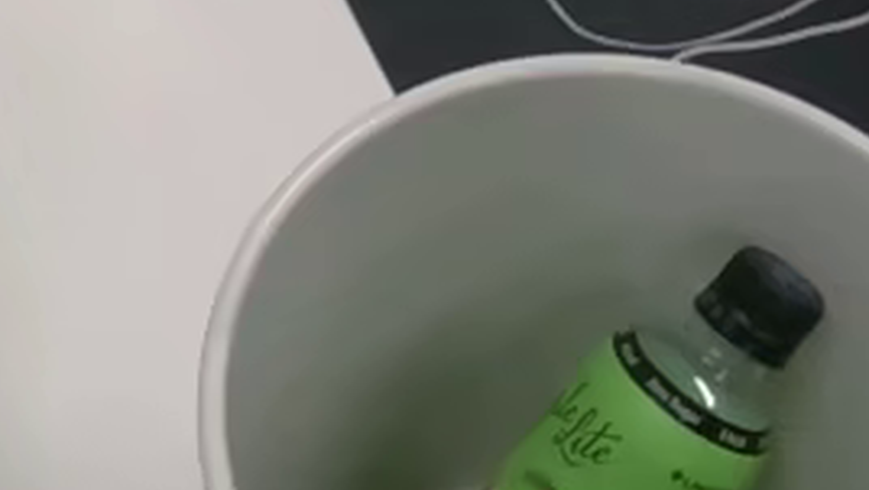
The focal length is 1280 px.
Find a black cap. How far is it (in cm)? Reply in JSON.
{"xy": [760, 303], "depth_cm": 35.7}
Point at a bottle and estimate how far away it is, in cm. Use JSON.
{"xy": [640, 455], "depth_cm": 36.1}
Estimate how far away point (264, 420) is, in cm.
34.2
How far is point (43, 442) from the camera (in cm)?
52.1
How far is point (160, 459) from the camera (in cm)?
52.2
